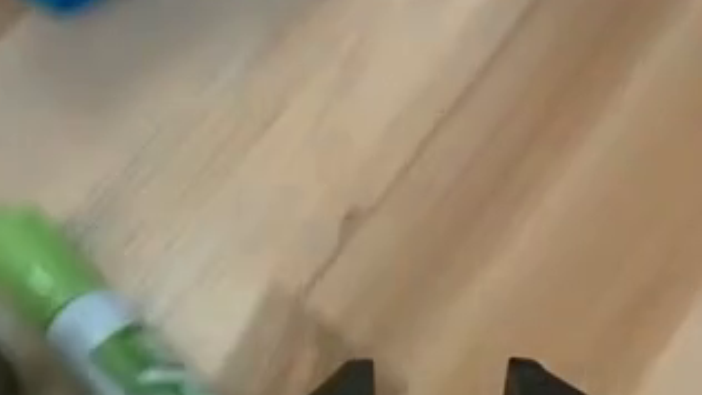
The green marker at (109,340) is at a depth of 6.0 in.
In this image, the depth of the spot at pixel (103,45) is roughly 7.3 in.
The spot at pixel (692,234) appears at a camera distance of 7.0 in.
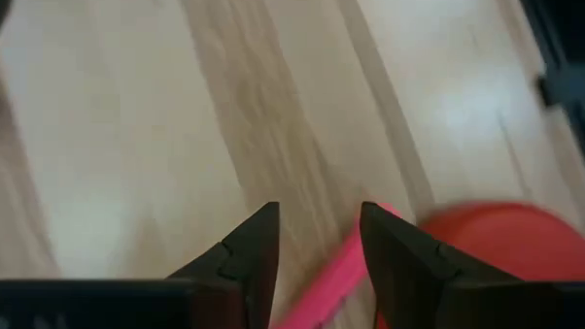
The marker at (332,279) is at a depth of 6.2 in.
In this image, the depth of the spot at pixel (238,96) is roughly 6.7 in.
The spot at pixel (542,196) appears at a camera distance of 8.4 in.
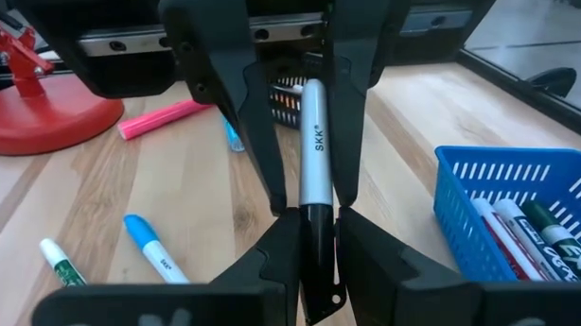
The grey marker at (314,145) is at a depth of 4.3 in.
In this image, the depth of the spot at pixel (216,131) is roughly 13.8 in.
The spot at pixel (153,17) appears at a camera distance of 5.0 in.
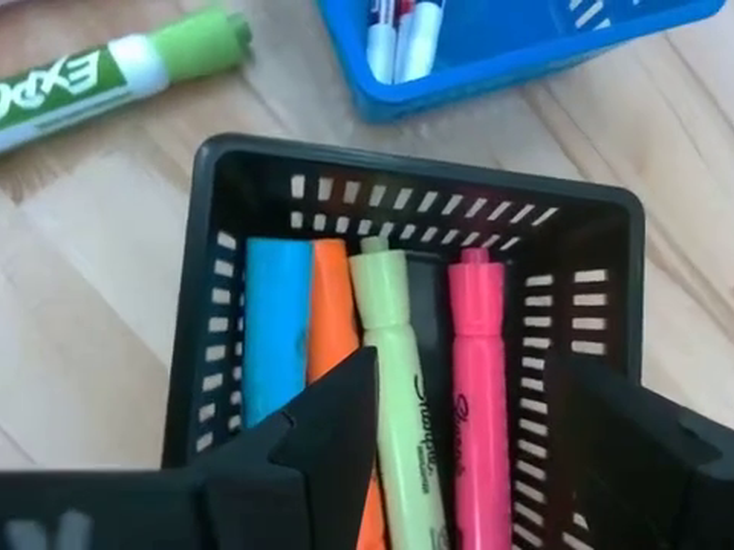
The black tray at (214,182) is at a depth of 4.5 in.
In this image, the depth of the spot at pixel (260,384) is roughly 5.1 in.
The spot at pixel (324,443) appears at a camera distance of 2.6 in.
